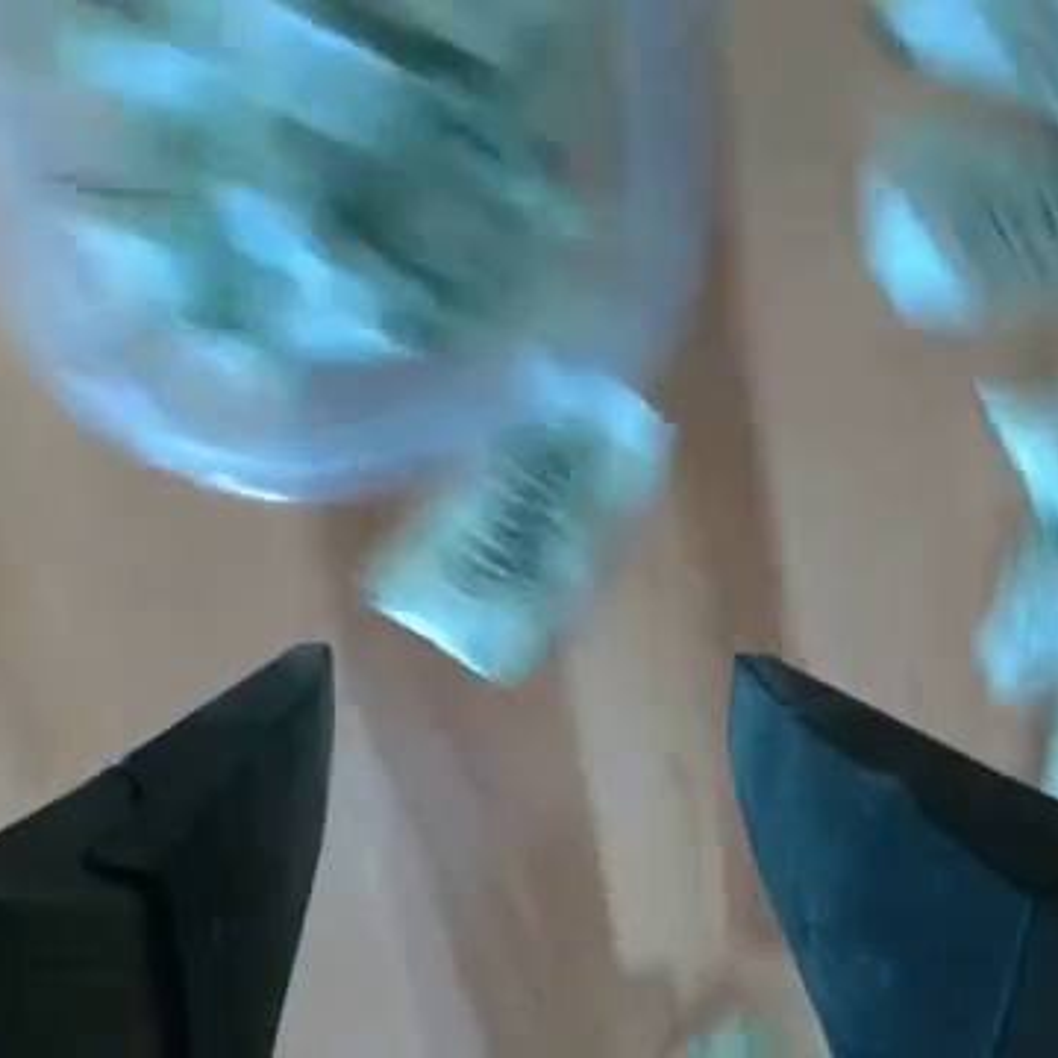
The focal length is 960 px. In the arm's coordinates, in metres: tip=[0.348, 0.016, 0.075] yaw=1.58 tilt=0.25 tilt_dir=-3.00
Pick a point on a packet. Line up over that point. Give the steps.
Packet: at (483, 577)
Spot straight below the gripper: (527, 598)
Gap right in the picture ≈ -0.008 m
Gap up in the picture ≈ 0.003 m
Picture right, in the arm's axes = (cos(yaw), sin(yaw)) = (cos(1.58), sin(1.58)) = (-0.009, 1.000)
Picture up, in the arm's axes = (-sin(yaw), cos(yaw)) = (-1.000, -0.009)
Move = gap right × picture right + gap up × picture up = -0.008 × (-0.009, 1.000) + 0.003 × (-1.000, -0.009) = (-0.003, -0.008) m
Target = tip + move = (0.348, 0.016) + (-0.003, -0.008) = (0.345, 0.008) m
Distance to move = √((-0.003)² + (-0.008)²) = 0.009 m
Lined up before the move (within 0.02 m)? 0.009 < 0.02, so yes
